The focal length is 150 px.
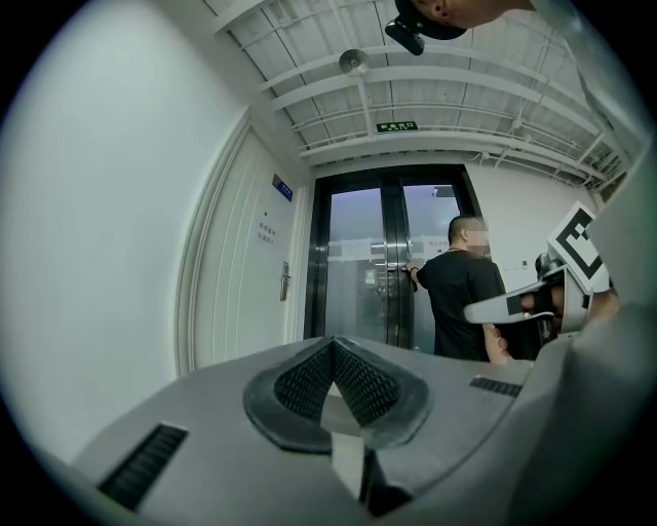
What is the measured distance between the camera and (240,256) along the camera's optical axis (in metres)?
0.890

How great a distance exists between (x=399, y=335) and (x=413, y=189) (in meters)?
1.609

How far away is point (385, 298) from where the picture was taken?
57.54 inches

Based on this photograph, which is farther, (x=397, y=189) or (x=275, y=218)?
(x=397, y=189)

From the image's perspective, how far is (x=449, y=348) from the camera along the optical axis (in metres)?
0.570

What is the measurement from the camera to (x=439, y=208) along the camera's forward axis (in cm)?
146.1

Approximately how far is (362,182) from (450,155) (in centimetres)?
118.3

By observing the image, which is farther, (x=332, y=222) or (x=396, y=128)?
(x=332, y=222)

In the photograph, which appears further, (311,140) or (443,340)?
(311,140)

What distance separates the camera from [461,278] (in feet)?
1.786

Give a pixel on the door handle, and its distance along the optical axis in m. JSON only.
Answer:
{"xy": [284, 279], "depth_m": 1.316}

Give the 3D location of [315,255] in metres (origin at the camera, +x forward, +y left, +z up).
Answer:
(1.754, 0.147, 0.068)

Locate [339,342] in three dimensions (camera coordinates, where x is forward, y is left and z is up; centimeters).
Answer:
(9.5, -0.7, -5.4)

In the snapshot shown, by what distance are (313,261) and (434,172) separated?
72.04 inches

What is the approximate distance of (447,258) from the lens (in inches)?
26.82

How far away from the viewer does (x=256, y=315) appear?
0.983 meters

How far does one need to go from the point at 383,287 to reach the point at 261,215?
127.8cm

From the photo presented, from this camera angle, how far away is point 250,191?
3.117 feet
